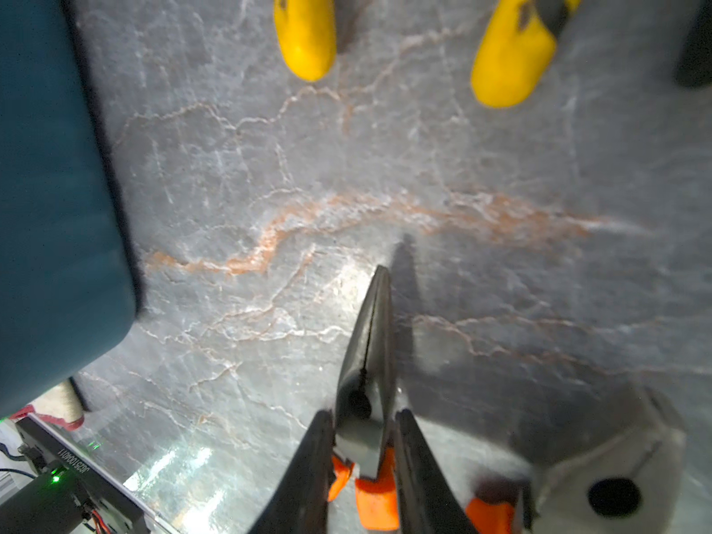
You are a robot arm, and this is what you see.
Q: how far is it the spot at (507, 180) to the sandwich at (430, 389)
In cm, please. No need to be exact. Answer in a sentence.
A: The camera can't see the sandwich from here.
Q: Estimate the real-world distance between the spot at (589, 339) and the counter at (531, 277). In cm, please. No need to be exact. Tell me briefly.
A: Around 2cm.
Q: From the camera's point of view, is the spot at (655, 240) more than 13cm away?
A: No.
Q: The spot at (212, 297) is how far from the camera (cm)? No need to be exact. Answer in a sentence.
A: I'd say 13cm.
